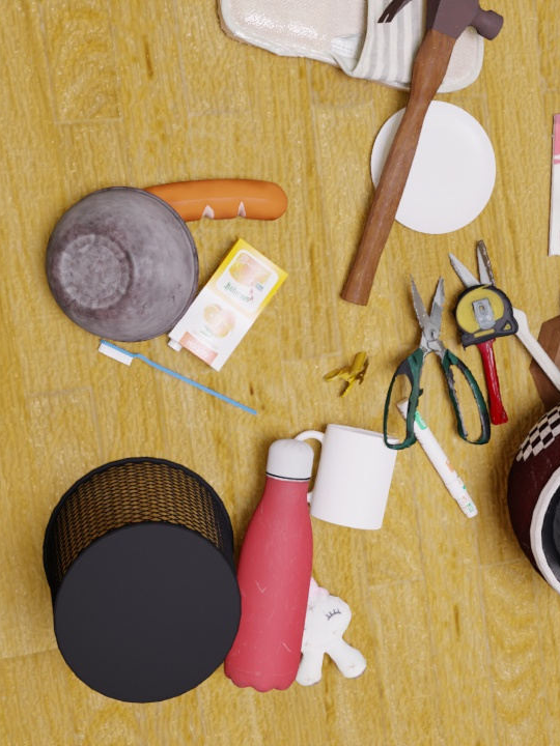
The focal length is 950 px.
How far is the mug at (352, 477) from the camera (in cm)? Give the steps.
Edge pixels: (345, 426), (345, 527)
Actual span parallel to the image plane ≈ 10.2 cm
Span in pixels = 527 − 426 = 101 px
Distance = focal length × actual span / span in pixels = 950 × 10.2 / 101 = 95.9 cm
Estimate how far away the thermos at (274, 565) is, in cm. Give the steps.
Edge pixels: (290, 439), (258, 691)
Actual span parallel to the image plane ≈ 24.6 cm
Span in pixels = √((290 − 258)² + (691 − 439)²) = 254 px
Distance = focal length × actual span / span in pixels = 950 × 24.6 / 254 = 92.0 cm
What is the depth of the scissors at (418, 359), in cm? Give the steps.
Edge pixels: (410, 280), (483, 444)
Actual span parallel to the image plane ≈ 18.6 cm
Span in pixels = √((483 − 410)² + (444 − 280)²) = 180 px
Distance = focal length × actual span / span in pixels = 950 × 18.6 / 180 = 98.2 cm
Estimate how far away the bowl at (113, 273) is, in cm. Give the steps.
Edge pixels: (122, 186), (122, 341)
Actual span parallel to the image plane ≈ 14.0 cm
Span in pixels = 341 − 186 = 155 px
Distance = focal length × actual span / span in pixels = 950 × 14.0 / 155 = 85.8 cm
